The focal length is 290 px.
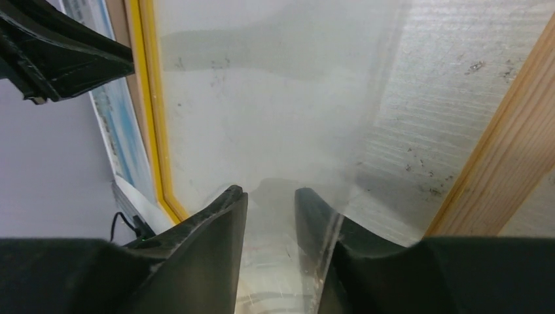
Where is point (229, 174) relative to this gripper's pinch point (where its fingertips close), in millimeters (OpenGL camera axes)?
(-39, 1, -111)

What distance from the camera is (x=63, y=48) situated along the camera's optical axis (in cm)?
26.7

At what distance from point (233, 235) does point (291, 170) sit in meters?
0.09

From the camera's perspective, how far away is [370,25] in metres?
0.12

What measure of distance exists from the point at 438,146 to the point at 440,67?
1.24 inches

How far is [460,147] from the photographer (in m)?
0.11

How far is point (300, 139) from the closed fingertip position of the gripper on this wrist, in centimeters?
4.4

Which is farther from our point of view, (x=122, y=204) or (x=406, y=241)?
(x=122, y=204)

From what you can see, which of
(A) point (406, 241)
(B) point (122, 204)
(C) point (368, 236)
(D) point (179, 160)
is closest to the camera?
(C) point (368, 236)

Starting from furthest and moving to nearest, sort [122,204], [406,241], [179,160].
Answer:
[122,204] → [179,160] → [406,241]

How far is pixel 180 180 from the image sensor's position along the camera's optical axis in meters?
0.36

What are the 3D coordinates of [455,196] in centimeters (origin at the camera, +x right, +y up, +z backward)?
(7.5, -1.7, -11.7)

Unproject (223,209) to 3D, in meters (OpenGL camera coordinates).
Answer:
(-0.019, -0.020, -0.105)

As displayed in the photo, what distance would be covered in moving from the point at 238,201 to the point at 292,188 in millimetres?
80

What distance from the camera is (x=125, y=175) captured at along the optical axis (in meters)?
0.61

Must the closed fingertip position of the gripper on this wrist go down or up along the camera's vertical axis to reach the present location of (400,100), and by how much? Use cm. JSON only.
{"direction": "up", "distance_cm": 4.3}

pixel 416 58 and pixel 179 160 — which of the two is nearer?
pixel 416 58

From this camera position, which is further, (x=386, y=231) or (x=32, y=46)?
(x=32, y=46)

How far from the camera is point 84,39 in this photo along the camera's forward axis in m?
0.29

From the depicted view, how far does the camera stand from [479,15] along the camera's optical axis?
94 millimetres

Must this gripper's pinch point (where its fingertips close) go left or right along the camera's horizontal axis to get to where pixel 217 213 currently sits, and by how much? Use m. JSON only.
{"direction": "left", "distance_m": 0.017}

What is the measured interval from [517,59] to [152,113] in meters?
0.33

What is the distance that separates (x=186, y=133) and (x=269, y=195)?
13.7cm

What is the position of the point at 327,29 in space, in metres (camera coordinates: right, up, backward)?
(0.026, 0.062, -0.139)

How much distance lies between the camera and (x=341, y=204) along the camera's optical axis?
6.58 inches

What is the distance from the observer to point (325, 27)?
14.0 cm

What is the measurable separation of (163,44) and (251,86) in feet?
0.47
